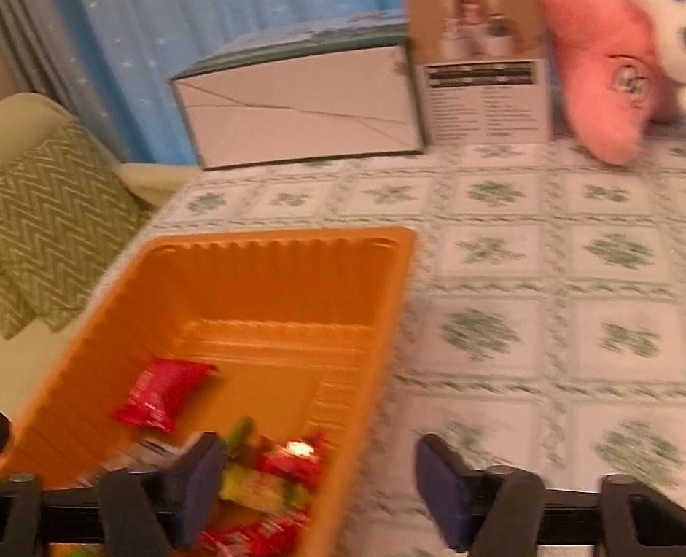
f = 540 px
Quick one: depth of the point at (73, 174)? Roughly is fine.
113 cm
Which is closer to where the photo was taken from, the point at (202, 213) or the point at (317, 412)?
The point at (317, 412)
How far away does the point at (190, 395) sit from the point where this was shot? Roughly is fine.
36 cm
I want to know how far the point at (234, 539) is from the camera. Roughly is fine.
25 cm
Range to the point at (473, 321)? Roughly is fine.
36 cm
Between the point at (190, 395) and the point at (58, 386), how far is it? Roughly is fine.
9 cm
